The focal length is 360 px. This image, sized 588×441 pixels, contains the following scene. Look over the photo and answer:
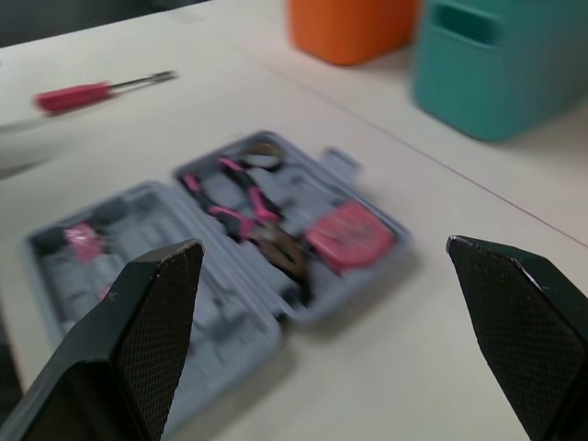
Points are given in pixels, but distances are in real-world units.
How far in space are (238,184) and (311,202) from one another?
0.07 m

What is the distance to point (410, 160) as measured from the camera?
380 mm

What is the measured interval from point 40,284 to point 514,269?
0.30m

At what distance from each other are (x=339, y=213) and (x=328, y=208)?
17 mm

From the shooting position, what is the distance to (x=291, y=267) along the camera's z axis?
26.4cm

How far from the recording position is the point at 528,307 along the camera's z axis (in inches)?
2.65

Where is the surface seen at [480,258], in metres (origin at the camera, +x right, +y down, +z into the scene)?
(0.043, 0.009, 0.084)

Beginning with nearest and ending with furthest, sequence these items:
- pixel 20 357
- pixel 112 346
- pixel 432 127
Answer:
pixel 112 346 → pixel 20 357 → pixel 432 127

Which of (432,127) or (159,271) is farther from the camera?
(432,127)

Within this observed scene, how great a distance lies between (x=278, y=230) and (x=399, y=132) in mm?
215

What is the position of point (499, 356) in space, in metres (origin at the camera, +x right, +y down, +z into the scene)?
(0.044, 0.029, 0.077)

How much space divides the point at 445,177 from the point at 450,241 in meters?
0.28

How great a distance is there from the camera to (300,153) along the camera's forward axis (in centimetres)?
36.1

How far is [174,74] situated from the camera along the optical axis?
53.1 cm

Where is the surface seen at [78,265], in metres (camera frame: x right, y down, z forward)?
(-0.168, 0.034, 0.276)

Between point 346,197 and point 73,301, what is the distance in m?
0.23

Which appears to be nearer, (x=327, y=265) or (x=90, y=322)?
(x=90, y=322)

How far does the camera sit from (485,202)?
0.33 m

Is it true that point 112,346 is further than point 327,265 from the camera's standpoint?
No

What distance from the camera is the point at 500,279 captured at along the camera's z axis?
0.08 m

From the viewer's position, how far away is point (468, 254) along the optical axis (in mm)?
90

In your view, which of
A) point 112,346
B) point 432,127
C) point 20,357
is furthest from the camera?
point 432,127

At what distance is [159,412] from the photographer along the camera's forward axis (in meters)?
0.07
